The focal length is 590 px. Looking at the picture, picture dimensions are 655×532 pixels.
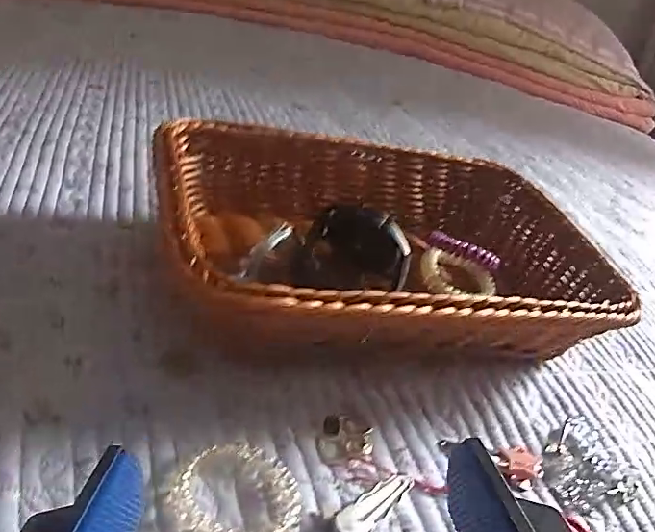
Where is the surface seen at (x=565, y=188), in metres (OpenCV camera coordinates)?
(0.312, -0.105, 0.733)

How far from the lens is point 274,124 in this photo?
60.0cm

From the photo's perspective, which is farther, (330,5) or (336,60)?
(330,5)

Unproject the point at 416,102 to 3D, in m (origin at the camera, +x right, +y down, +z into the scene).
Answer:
(0.135, -0.246, 0.864)

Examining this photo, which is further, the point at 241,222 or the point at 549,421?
the point at 241,222

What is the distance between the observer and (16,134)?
0.44m

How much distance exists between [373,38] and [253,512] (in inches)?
43.32

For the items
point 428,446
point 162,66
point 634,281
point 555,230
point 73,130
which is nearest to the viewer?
point 428,446

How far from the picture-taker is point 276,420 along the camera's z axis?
10.53 inches

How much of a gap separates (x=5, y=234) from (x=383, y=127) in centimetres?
47.8

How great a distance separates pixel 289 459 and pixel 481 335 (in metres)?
0.13

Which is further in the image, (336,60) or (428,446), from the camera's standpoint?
(336,60)

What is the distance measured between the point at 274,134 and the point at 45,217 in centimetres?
16.1

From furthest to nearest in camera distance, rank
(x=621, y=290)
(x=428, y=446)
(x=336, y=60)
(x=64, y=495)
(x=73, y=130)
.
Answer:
(x=336, y=60), (x=73, y=130), (x=621, y=290), (x=428, y=446), (x=64, y=495)

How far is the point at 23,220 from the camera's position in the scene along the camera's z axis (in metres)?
0.34

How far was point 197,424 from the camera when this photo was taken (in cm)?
25.2

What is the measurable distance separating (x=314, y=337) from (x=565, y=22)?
4.513ft

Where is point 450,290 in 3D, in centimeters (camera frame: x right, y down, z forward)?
(7.6, 1.4, 35.9)

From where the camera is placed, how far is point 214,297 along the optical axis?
23.6 cm

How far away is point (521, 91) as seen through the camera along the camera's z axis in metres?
1.29

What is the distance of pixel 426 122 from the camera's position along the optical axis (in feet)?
2.54

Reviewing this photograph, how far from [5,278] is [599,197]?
28.46 inches

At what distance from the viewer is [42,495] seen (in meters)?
0.20
